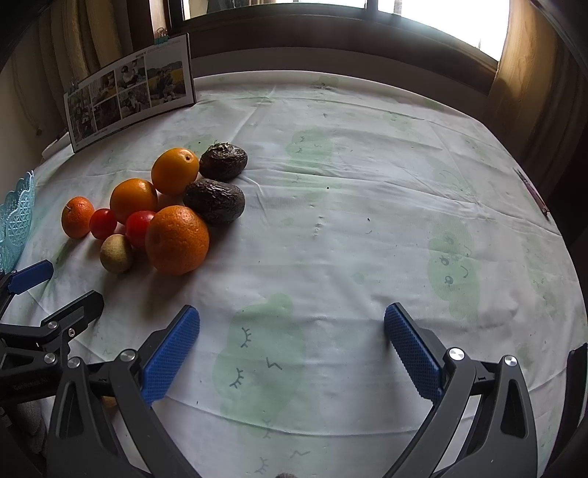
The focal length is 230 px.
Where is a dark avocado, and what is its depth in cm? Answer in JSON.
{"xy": [219, 203], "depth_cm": 12.3}
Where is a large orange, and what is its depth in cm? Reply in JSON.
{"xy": [174, 170], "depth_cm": 14.5}
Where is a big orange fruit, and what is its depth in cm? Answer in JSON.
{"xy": [176, 239], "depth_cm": 10.6}
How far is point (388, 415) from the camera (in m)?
0.078
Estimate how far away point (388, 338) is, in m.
0.103
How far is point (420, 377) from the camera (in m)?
0.065
